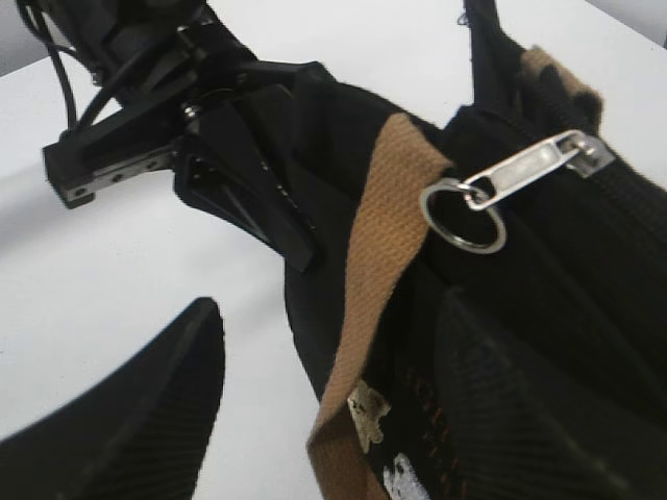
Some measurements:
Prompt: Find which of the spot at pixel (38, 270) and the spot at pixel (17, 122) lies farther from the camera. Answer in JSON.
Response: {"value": "spot at pixel (17, 122)"}

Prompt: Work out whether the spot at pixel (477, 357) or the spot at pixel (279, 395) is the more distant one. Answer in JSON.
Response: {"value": "spot at pixel (279, 395)"}

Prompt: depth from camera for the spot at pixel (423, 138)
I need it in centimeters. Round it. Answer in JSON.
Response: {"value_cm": 14}

